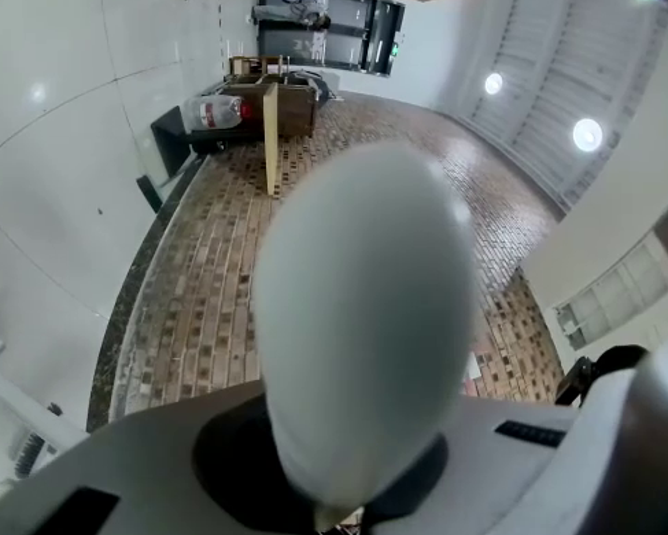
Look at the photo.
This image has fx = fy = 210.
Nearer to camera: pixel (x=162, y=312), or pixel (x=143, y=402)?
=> Pixel (x=143, y=402), by the look of it.
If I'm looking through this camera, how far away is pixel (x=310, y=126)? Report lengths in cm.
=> Looks like 159.5cm.
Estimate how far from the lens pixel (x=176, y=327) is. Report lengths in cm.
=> Depth: 66.9cm.
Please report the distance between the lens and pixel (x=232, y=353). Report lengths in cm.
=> 67.4cm.
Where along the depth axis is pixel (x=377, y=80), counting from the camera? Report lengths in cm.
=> Maybe 400.1cm.
